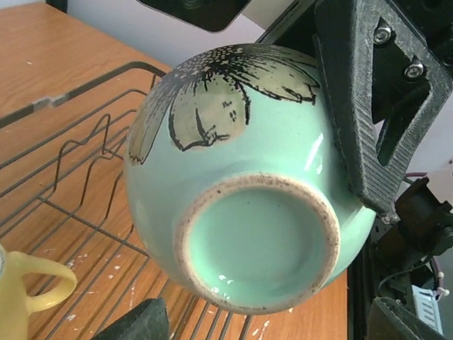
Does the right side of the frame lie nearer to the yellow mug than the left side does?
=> no
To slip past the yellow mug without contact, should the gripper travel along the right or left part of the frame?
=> right
